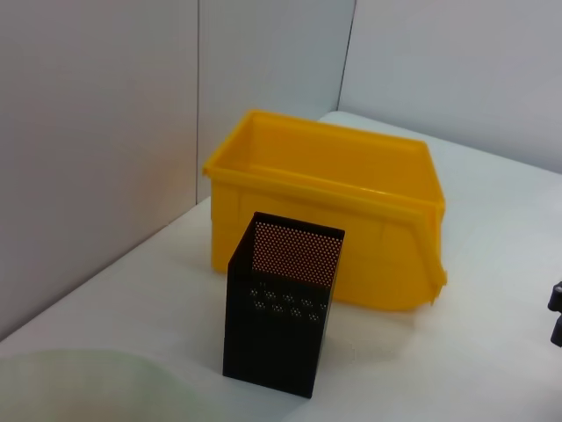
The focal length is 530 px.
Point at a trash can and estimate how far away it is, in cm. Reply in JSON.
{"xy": [334, 220], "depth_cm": 45.2}
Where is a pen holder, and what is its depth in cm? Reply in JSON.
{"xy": [281, 316], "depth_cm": 37.5}
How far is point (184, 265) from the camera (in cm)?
53.2
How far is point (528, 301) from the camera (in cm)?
53.7
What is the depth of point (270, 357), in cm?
39.8
